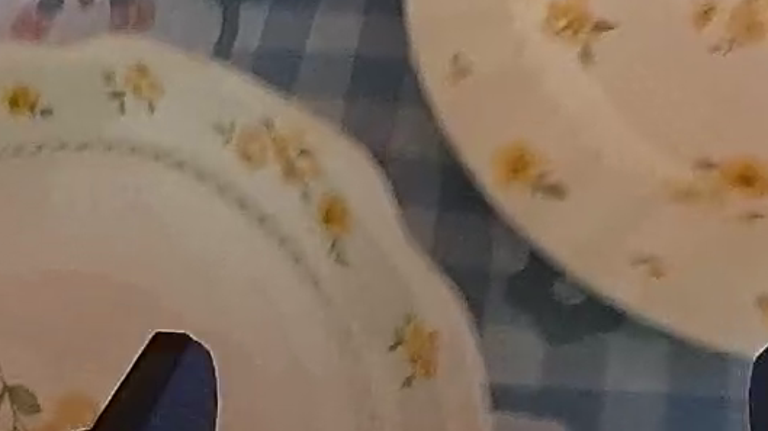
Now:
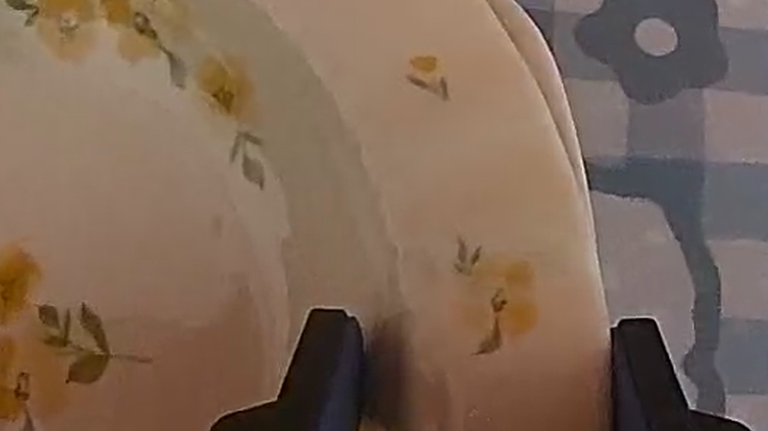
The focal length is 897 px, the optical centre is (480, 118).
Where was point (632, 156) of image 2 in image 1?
[545, 385]
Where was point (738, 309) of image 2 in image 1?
out of view
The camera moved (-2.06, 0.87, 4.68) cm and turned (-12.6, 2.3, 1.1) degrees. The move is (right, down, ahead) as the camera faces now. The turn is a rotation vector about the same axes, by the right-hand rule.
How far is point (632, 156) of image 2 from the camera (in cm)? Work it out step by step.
Match in image 1: (545, 385)
Lens distortion: too large to triangulate
Depth by eye ≈ 16.8 cm
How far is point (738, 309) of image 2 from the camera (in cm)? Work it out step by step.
Match in image 1: out of view, so can't triangulate
Depth by eye ≈ 16.0 cm
